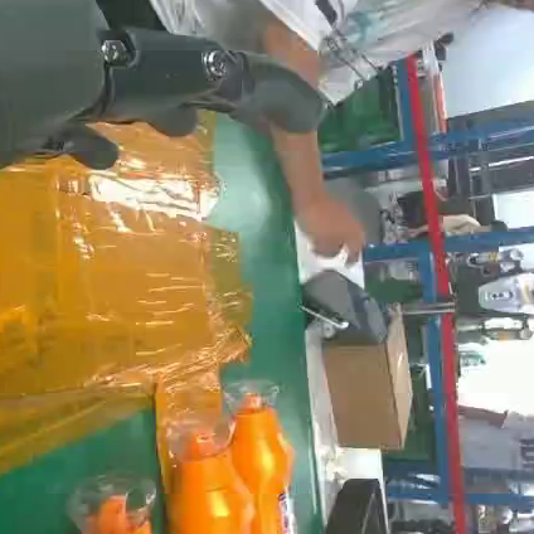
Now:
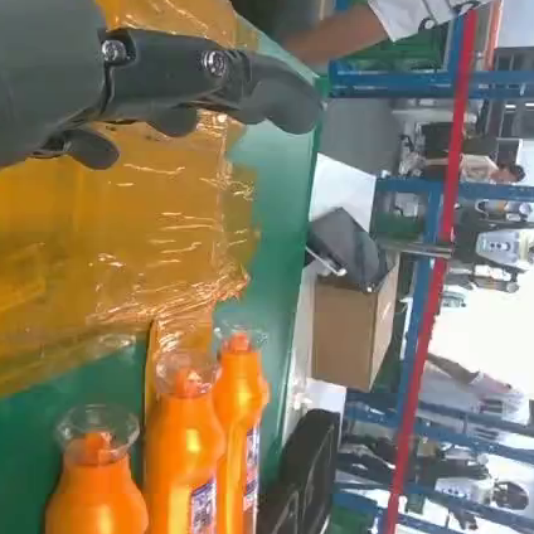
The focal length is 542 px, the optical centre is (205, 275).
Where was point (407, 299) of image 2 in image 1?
[423, 362]
